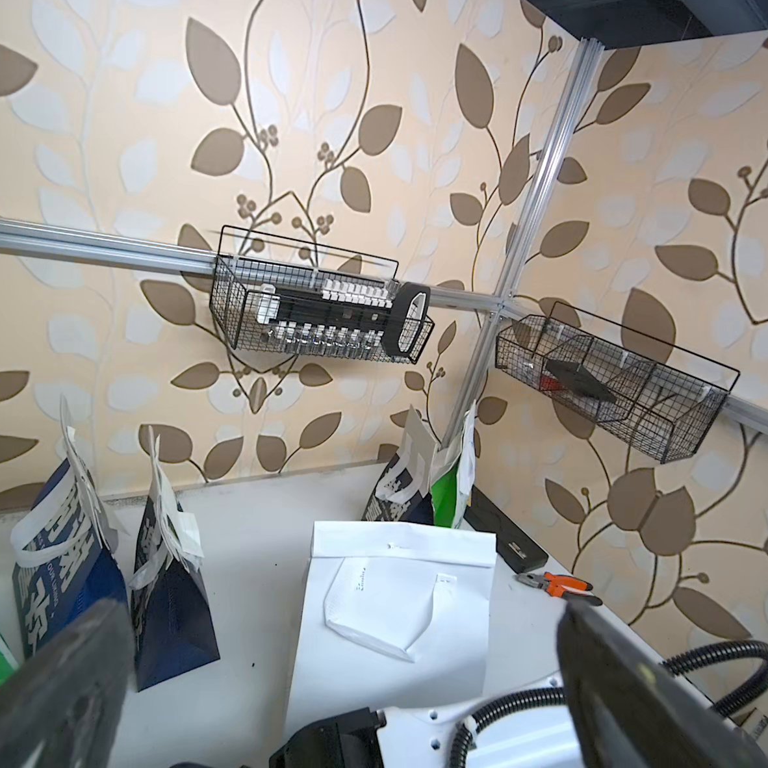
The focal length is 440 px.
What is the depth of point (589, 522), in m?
0.93
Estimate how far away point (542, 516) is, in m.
1.02
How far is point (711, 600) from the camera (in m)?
0.75
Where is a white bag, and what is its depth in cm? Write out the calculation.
Location: (398, 579)
Edges: (300, 626), (487, 642)
Apparent size = √((487 − 300)² + (642 − 626)²) = 188 px
Actual size ≈ 22.4 cm
Distance = focal length × actual size / apparent size = 440 × 22.4 / 188 = 52.4 cm
